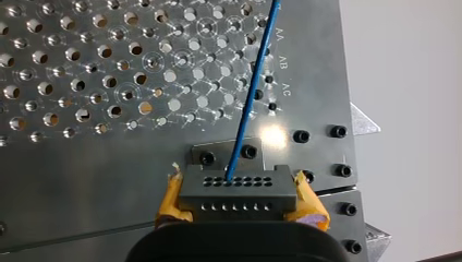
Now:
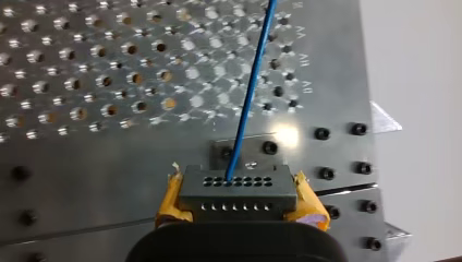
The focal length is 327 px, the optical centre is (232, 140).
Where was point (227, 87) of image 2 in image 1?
[205, 91]
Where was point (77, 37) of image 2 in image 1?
[50, 40]
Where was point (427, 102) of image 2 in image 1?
[406, 103]
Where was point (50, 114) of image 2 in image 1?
[20, 120]
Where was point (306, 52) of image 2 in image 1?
[285, 55]
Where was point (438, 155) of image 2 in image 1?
[417, 156]
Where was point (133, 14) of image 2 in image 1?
[109, 16]
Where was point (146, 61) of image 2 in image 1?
[121, 65]
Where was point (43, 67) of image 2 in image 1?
[13, 71]
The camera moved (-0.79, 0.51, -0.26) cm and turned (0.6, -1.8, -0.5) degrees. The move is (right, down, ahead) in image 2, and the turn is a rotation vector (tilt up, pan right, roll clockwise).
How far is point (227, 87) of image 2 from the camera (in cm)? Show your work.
Match in image 1: (205, 91)
Lens distortion: small
Corrected for the turn = (205, 91) rotated by (-0.6, 1.8, 0.5) degrees = (216, 94)
Parallax in x = 216 - 227 = -11 px
Pixels from centre = 216 - 232 = -16 px
Depth = (focal length × move right - pixels from centre × move ahead) / parallax = (327 × (-0.79) - (-16) × (-0.26)) / (-11) = (-258.33 - 4.16) / (-11) = -262.49 / (-11) = 23.9 cm
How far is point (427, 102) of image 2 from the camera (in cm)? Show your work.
Match in image 1: (406, 103)
Lens distortion: small
Corrected for the turn = (406, 103) rotated by (-0.6, 1.8, 0.5) degrees = (420, 107)
Parallax in x = 420 - 427 = -7 px, too small to triangulate
Estimated depth ≈ 27.7 cm
